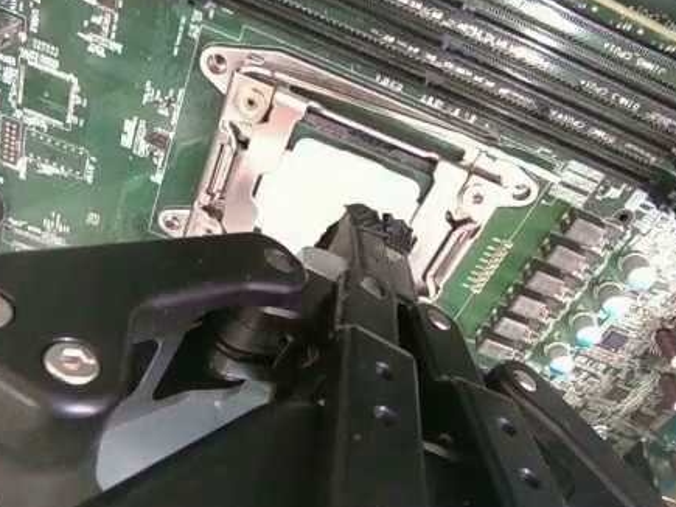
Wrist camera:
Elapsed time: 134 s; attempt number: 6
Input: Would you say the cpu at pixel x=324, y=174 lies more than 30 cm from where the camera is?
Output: no
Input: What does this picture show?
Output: A black robotic gripper reaches over a green circuit board, with its tips near a bright processor held in a metal socket frame.
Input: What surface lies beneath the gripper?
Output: It is a green computer motherboard covered with electronic components.
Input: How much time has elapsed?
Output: The elapsed time is 134 s.
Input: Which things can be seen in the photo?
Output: A black gripper, a green circuit board, a processor in a metal socket frame, long black memory slots, capacitors and other small electronic parts.
